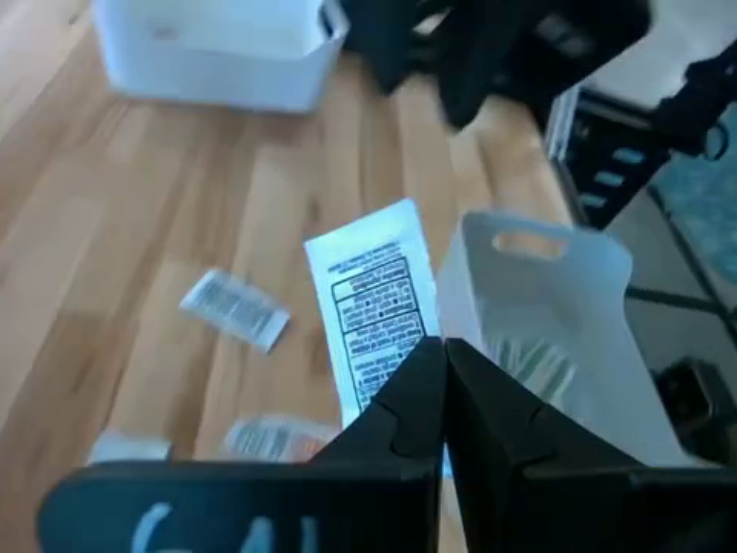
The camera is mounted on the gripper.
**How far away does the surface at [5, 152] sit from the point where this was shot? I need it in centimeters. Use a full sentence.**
Looking through the camera, the surface at [5, 152] is about 35.3 cm away.

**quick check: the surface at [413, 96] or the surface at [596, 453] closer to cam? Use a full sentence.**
Comparing the surface at [413, 96] and the surface at [596, 453], the smaller distance from the camera belongs to the surface at [596, 453].

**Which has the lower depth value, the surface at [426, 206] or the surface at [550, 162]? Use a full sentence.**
Of the surface at [426, 206] and the surface at [550, 162], the shallower in depth is the surface at [426, 206].

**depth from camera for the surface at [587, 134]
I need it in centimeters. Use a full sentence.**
The z-distance from the camera to the surface at [587, 134] is 66.7 cm.

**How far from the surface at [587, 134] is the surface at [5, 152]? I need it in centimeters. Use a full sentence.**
The surface at [587, 134] lies at a distance from the surface at [5, 152] of about 64.2 cm.

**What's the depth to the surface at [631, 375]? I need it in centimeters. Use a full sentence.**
In camera coordinates, the surface at [631, 375] has a depth of 32.4 cm.

